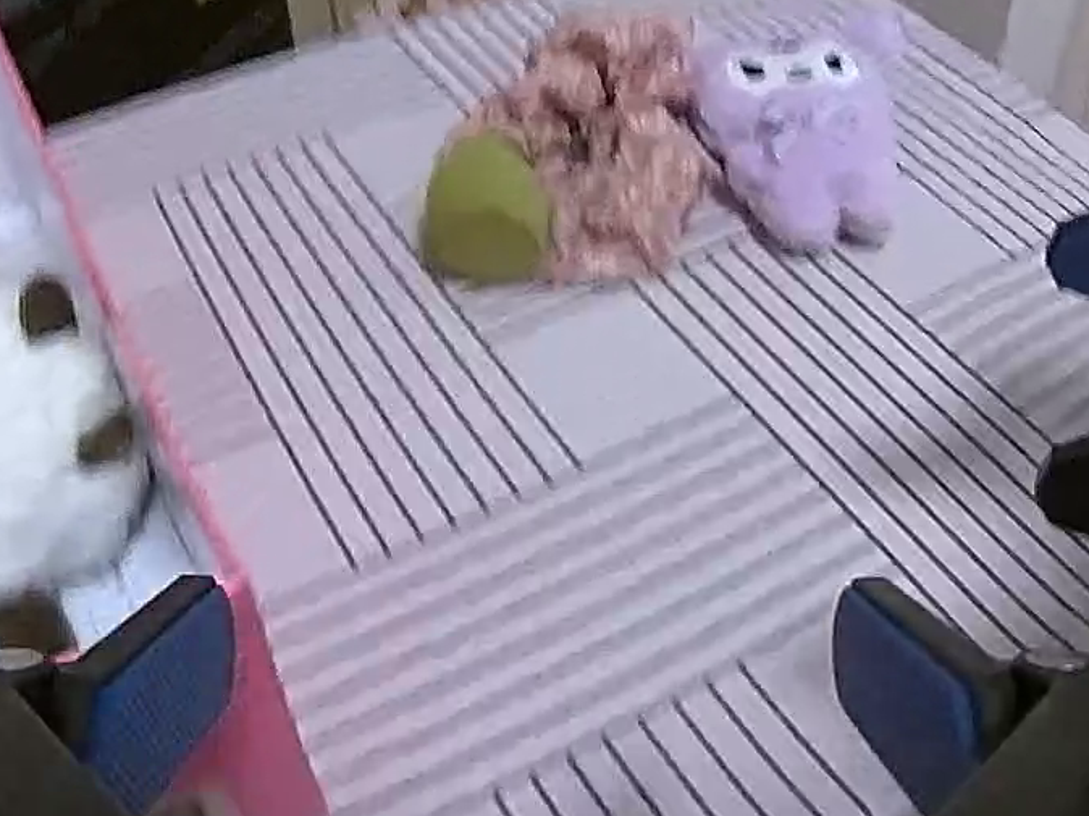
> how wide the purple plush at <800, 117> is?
approximately 6.4 cm
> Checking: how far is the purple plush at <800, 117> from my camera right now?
approximately 40.4 cm
